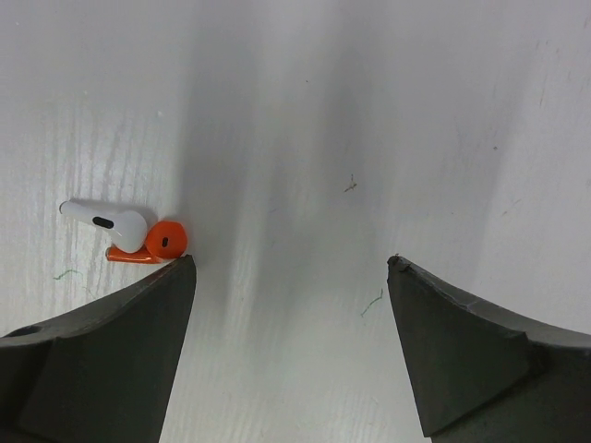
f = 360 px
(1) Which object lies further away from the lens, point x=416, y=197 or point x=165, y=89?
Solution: The more distant is point x=416, y=197.
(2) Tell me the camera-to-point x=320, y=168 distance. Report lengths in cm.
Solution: It's 15.5 cm away.
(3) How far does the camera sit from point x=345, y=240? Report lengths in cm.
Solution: 16.5 cm, roughly.
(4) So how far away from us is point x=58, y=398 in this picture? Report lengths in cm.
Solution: The camera is 6.4 cm from point x=58, y=398.
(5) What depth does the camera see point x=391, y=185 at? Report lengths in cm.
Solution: 16.3 cm from the camera.
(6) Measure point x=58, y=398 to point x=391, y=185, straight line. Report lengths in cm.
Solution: The distance is about 14.0 cm.
